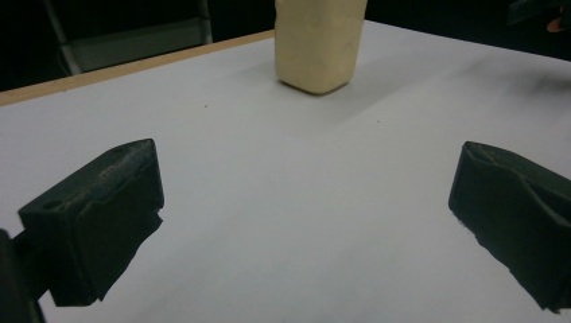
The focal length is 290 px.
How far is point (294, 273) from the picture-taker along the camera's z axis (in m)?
0.168

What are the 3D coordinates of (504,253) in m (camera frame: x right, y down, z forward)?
(0.051, 0.022, 0.068)

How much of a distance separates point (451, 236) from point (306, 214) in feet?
0.319

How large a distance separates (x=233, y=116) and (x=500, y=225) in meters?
0.270

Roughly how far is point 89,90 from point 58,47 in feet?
4.386

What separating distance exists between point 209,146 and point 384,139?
165 millimetres

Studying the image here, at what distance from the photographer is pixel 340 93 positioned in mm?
359

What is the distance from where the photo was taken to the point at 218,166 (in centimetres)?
24.2

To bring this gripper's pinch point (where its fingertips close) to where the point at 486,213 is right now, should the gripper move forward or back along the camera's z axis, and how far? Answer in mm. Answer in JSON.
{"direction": "back", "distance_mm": 43}

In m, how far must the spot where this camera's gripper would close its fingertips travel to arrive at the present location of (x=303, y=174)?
0.124

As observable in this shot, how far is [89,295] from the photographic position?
0.182 ft

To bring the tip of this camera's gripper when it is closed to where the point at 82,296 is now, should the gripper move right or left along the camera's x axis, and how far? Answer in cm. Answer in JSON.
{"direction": "left", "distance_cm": 4.8}

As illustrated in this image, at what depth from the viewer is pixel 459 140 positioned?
28.5cm

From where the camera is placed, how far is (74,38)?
1.360m

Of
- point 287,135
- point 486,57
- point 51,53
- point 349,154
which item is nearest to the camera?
point 349,154

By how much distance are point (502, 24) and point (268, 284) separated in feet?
2.167

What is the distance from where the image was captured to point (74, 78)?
41.1 cm

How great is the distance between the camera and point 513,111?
339 millimetres

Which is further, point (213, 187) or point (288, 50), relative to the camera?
point (288, 50)

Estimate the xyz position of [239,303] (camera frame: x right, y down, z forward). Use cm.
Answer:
(-2.4, 7.4, 15.3)

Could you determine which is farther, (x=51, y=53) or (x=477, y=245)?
(x=51, y=53)

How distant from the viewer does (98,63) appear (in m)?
1.472

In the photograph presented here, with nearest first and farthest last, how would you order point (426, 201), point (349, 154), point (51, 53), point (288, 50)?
point (426, 201)
point (349, 154)
point (288, 50)
point (51, 53)

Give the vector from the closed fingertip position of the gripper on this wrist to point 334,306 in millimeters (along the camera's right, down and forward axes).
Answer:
(16, 69, 40)

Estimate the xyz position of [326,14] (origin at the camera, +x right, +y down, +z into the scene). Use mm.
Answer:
(40, -146, 288)

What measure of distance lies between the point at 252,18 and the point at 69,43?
0.887m

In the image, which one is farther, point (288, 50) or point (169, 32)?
point (169, 32)
